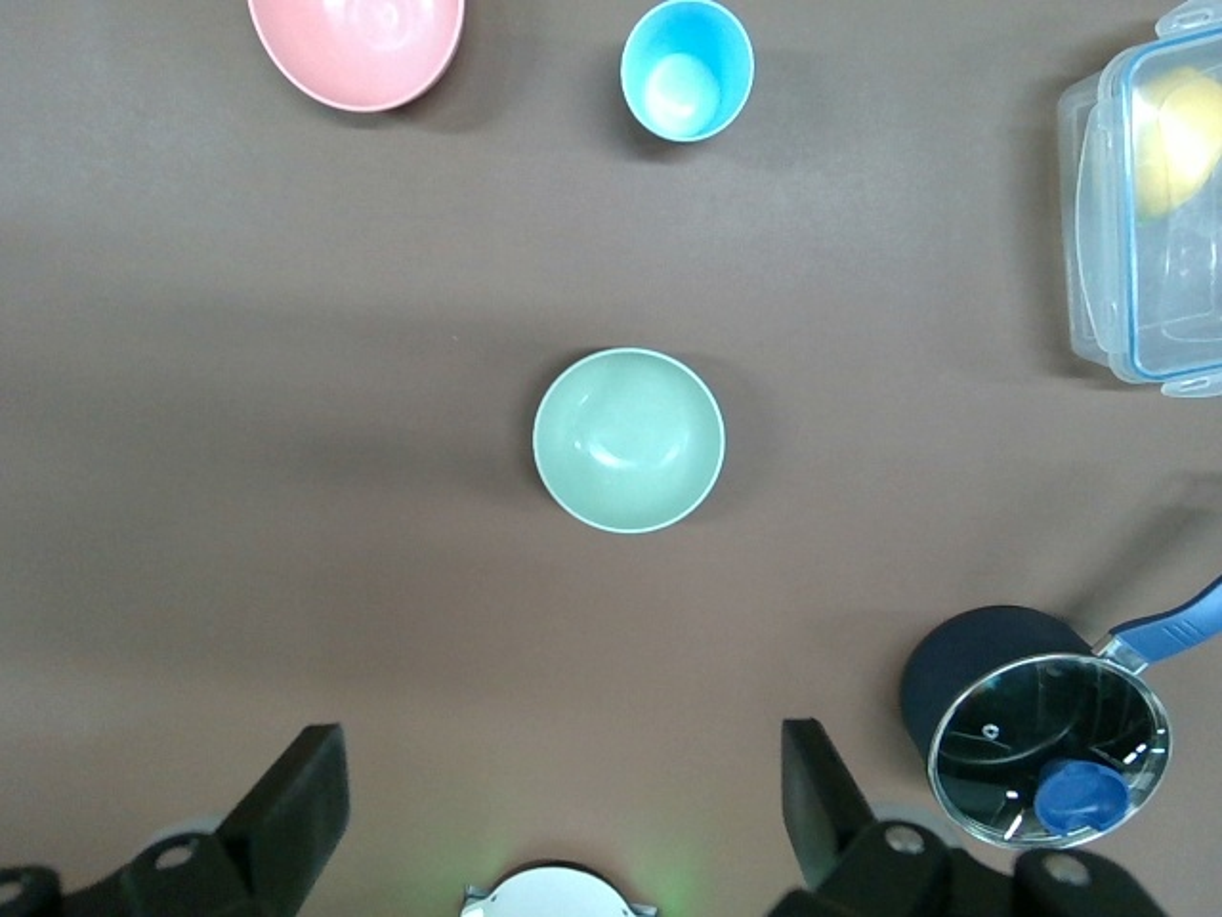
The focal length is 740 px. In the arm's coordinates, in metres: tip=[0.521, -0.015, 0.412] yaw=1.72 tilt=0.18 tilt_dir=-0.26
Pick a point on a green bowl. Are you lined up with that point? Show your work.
Green bowl: at (631, 430)
Spot straight below the gripper: (634, 390)
Offset right in the image ≈ -0.002 m
Offset up in the image ≈ -0.032 m
Image right, in the arm's axes = (cos(yaw), sin(yaw)) = (cos(1.72), sin(1.72)) = (-0.149, 0.989)
Image up, in the arm's axes = (-sin(yaw), cos(yaw)) = (-0.989, -0.149)
Move = offset right * image right + offset up * image up = -0.002 * (-0.149, 0.989) + (-0.032) * (-0.989, -0.149) = (0.032, 0.003) m
Goal = tip + move = (0.521, -0.015) + (0.032, 0.003) = (0.553, -0.012) m
Distance to move = sqrt(0.032^2 + 0.003^2) = 0.032 m
Lined up (within 0.02 m)? 0.032 >= 0.02, so no
